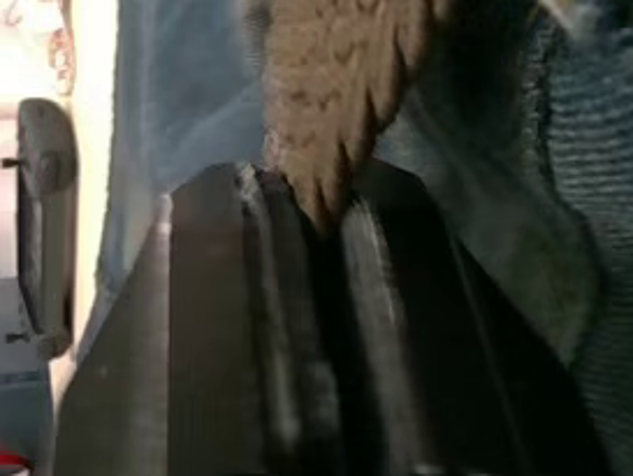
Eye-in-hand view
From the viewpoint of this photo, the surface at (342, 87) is 0.079 metres away.
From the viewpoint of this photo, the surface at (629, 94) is 0.068 metres away.
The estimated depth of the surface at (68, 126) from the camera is 0.684 metres.
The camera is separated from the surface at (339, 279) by 0.074 metres.
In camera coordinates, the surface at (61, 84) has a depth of 0.703 metres.
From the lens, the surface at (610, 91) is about 0.069 metres away.
